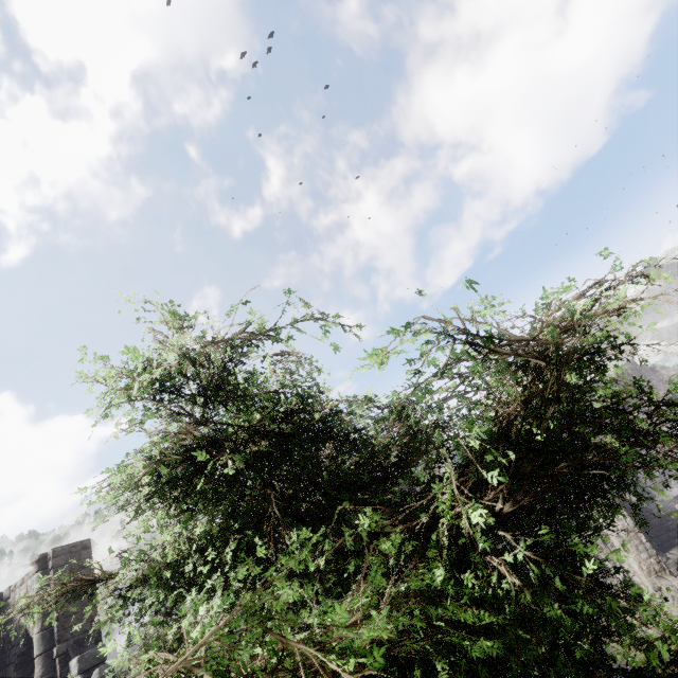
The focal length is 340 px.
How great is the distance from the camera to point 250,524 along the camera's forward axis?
4656 mm

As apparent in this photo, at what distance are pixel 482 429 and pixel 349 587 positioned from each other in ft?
9.77

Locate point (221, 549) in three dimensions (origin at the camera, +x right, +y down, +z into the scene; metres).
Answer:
(-1.61, 2.89, 4.66)

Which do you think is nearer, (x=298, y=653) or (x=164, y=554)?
(x=298, y=653)

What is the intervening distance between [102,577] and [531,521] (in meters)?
6.10

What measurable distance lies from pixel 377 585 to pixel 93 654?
1485 cm

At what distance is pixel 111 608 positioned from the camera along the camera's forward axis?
418 cm

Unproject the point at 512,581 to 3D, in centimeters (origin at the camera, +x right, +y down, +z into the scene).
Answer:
(129, 181, 253)

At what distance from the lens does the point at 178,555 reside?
4.88 metres

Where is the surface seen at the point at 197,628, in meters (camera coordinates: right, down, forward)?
(-0.54, 1.11, 1.30)

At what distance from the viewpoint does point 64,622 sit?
11.6 meters

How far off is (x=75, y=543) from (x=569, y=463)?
17.3m

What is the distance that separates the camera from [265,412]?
13.3 ft

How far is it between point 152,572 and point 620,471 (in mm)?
5850

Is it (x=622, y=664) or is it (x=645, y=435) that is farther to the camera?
(x=622, y=664)

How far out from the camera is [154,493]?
3.61 meters

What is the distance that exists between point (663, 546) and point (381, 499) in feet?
102

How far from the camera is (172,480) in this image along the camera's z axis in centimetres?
374

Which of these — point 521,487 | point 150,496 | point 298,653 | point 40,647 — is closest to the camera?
point 298,653

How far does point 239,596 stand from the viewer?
4422mm

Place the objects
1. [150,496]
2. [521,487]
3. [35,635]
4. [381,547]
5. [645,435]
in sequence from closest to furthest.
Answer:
1. [381,547]
2. [521,487]
3. [150,496]
4. [645,435]
5. [35,635]

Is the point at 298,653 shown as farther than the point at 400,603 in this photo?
No

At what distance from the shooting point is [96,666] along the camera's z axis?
1109 cm
